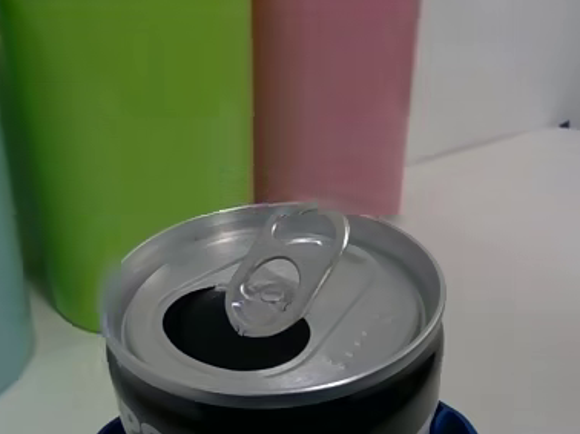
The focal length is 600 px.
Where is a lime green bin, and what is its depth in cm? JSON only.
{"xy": [120, 114], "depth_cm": 33.3}
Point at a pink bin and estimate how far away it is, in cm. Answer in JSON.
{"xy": [332, 80], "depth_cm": 42.3}
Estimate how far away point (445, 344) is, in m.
0.390
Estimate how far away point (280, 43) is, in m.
0.417
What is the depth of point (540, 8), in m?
0.790
